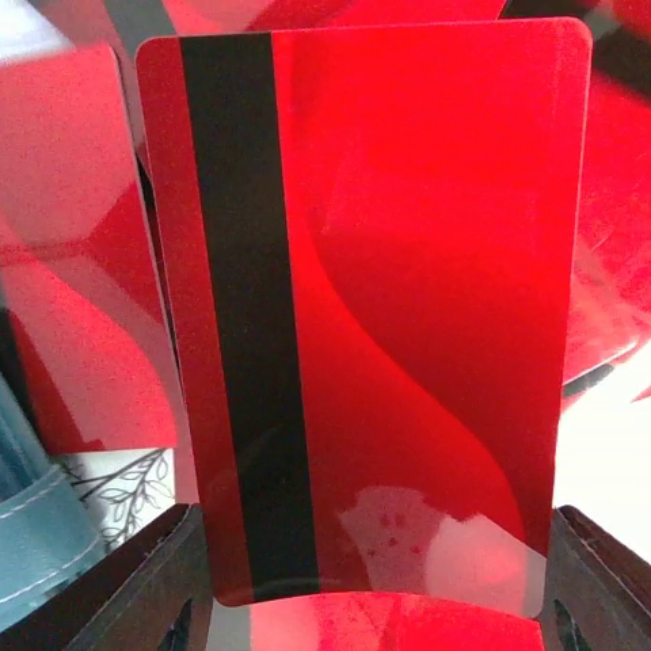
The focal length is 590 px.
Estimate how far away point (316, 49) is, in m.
0.074
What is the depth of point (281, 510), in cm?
9.4
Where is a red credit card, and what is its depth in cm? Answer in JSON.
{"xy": [365, 149], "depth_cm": 7.7}
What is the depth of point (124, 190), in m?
0.123
